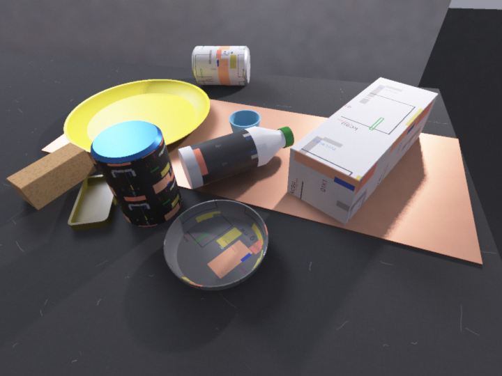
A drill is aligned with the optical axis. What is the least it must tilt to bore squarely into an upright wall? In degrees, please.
45
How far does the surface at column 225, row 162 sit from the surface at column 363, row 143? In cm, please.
16.9
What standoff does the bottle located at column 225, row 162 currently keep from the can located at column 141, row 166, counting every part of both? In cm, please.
1.6
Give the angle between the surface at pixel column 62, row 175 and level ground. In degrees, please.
90
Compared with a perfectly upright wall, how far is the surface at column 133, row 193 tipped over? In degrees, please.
0
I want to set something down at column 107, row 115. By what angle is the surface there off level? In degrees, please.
0
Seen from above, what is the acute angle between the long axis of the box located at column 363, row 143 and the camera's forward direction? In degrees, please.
44
